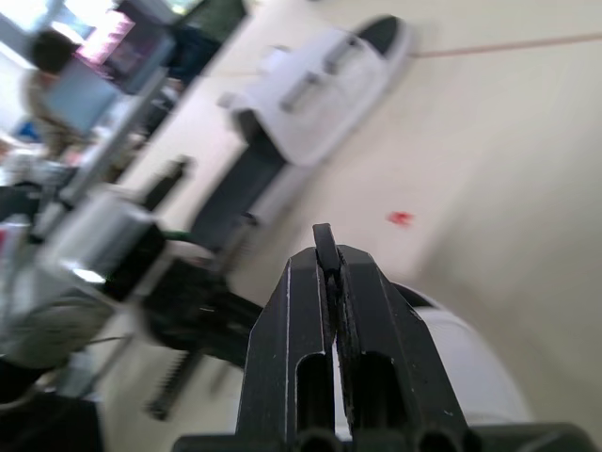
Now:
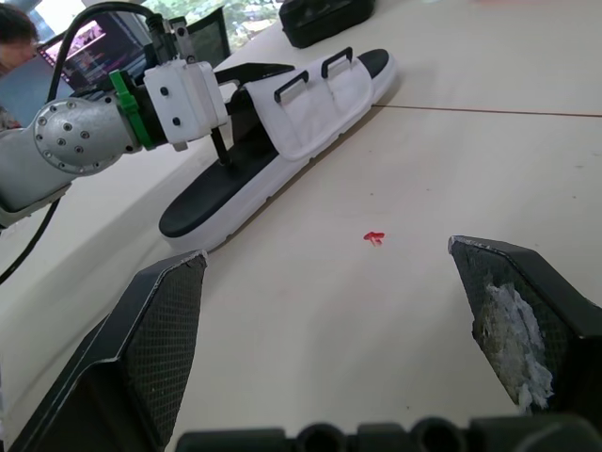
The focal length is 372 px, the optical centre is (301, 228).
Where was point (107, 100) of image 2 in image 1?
moved
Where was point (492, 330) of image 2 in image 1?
on the gripper
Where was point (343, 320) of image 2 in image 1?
hidden
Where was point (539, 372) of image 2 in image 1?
on the gripper
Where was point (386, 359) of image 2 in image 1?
hidden
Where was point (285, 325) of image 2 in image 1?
hidden
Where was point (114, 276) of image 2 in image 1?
hidden
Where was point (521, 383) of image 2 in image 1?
on the gripper
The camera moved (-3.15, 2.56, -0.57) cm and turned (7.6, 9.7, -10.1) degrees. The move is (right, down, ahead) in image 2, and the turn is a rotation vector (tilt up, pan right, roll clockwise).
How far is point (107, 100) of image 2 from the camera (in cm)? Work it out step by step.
Match in image 1: it moved, so can't triangulate
Depth by eye ≈ 25.6 cm
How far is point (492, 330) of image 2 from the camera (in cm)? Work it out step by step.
Match in image 1: it moves with the camera, so can't triangulate
Depth by eye ≈ 8.1 cm
